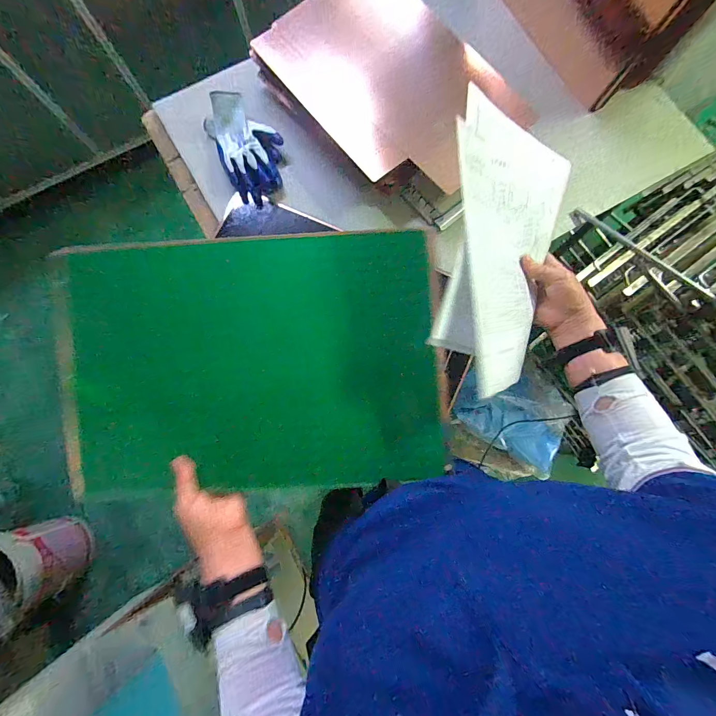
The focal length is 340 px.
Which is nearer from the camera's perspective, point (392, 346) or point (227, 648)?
point (227, 648)

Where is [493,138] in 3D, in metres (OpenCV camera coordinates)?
(0.171, -0.275, 0.424)

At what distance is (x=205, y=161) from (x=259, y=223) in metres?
0.186

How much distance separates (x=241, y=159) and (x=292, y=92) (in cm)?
17.4

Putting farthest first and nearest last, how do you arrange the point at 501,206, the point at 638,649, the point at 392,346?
the point at 392,346 > the point at 501,206 > the point at 638,649

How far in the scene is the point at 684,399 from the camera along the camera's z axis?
0.739 meters

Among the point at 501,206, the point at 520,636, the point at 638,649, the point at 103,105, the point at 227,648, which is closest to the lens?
the point at 638,649

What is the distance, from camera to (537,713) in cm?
29.3

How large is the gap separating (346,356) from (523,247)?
0.311 meters

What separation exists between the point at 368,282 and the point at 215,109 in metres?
0.532

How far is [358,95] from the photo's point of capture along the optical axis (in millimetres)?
719

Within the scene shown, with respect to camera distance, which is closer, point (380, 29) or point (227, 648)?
point (227, 648)

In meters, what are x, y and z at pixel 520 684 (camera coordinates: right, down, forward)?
(0.147, 0.297, 0.307)

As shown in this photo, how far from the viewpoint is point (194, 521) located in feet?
1.413

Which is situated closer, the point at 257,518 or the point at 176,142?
the point at 257,518

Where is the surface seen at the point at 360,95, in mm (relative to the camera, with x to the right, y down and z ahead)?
(6, -560, 721)

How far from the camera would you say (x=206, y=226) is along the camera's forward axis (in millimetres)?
709

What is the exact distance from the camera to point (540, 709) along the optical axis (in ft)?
0.966

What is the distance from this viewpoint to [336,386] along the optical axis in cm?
55.8

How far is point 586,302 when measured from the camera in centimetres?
48.5

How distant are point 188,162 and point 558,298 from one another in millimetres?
777

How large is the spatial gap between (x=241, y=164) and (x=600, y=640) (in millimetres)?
868

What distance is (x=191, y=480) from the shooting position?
0.446 meters
